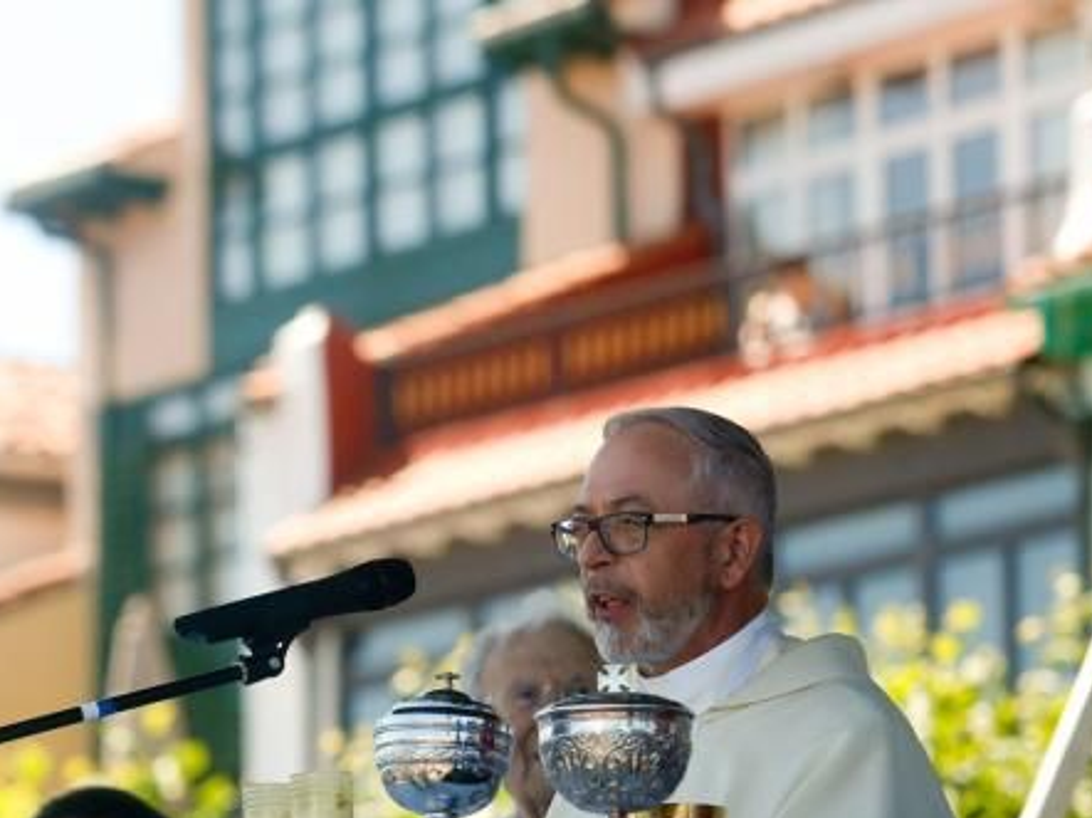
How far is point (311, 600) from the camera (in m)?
9.742
